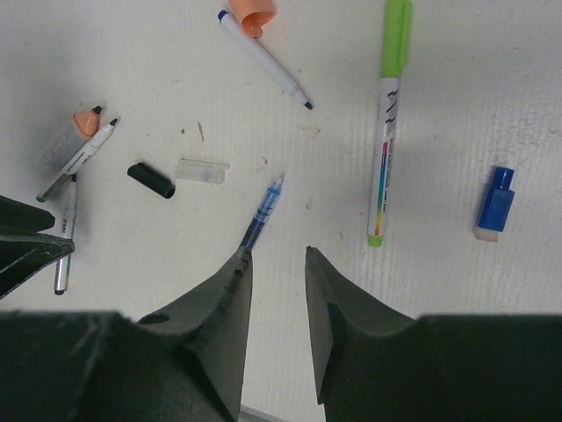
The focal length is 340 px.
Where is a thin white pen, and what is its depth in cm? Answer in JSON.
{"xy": [102, 135], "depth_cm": 28.3}
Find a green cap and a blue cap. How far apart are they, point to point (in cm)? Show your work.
Green cap: at (399, 53), depth ≈ 18.5 cm
Blue cap: at (498, 198), depth ≈ 17.9 cm
Difference across the image ≈ 9.4 cm
Depth difference = 18.5 - 17.9 = 0.6 cm
Total distance = √(difference across the image² + depth difference²) = √(9.4² + 0.6²) = 9.4 cm
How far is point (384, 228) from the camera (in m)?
0.21
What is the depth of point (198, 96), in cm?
24.8
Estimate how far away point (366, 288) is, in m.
0.23
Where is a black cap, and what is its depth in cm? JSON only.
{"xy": [141, 171], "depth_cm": 27.4}
